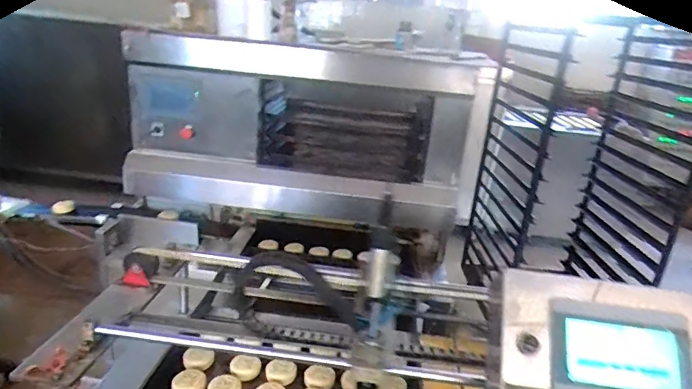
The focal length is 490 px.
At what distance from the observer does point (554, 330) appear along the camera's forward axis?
738 millimetres

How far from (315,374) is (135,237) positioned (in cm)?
97.4

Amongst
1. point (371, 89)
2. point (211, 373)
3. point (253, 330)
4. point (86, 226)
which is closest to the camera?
point (253, 330)

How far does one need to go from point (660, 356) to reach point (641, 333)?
0.039 meters

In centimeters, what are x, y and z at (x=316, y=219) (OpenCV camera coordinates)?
(-11.5, 9.8, 187.1)

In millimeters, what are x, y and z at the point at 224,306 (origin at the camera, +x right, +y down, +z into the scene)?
(-375, 344, 1496)

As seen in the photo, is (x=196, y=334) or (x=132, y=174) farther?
(x=132, y=174)

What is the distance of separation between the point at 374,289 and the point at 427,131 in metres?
0.951

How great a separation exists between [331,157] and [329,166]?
0.039 m

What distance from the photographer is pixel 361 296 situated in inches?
41.38

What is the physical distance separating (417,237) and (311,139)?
0.606 m

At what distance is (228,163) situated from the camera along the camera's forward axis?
6.116 ft

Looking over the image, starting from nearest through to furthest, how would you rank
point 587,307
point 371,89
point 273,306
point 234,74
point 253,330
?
point 587,307
point 253,330
point 273,306
point 234,74
point 371,89

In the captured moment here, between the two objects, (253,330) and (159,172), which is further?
(159,172)

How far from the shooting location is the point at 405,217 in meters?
1.881

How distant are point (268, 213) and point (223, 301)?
19.31 inches

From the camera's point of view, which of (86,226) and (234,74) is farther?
(86,226)

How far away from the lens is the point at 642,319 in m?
0.729

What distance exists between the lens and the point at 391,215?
185.1 centimetres

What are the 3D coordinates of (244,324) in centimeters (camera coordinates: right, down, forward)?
(-20.9, 26.8, 100.2)

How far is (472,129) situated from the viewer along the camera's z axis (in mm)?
2717

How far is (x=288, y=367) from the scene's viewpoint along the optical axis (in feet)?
3.812

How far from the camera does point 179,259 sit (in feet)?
4.049
